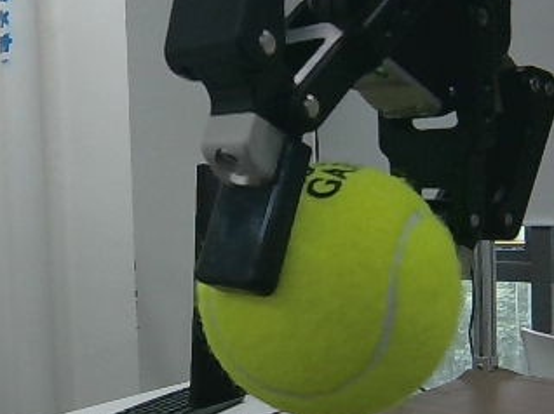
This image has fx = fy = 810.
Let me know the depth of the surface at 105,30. around 243.0 cm
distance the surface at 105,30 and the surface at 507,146 around 230.5 cm
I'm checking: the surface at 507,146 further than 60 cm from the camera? no
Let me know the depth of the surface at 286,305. around 18.4 cm
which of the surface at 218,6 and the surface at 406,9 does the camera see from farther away the surface at 406,9
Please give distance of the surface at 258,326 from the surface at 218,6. around 7.2 cm
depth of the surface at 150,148 around 245.2 cm
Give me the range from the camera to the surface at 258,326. around 18.7 cm
